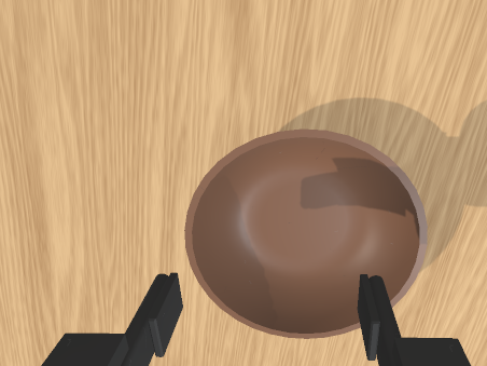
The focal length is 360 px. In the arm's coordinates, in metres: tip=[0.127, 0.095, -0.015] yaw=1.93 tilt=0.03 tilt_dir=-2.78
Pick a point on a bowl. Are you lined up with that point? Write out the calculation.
Bowl: pixel (304, 231)
Spot straight below the gripper: (277, 218)
Gap right in the picture ≈ 0.012 m
Gap up in the picture ≈ -0.007 m
Picture right, in the arm's axes = (cos(yaw), sin(yaw)) = (cos(1.93), sin(1.93)) = (-0.352, 0.936)
Picture up, in the arm's axes = (-sin(yaw), cos(yaw)) = (-0.936, -0.352)
Move = gap right × picture right + gap up × picture up = 0.012 × (-0.352, 0.936) + (-0.007) × (-0.936, -0.352) = (0.002, 0.014) m
Target = tip + move = (0.127, 0.095) + (0.002, 0.014) = (0.129, 0.109) m
Distance to move = √(0.002² + 0.014²) = 0.014 m
Lined up (within 0.02 m)? 0.014 < 0.02, so yes
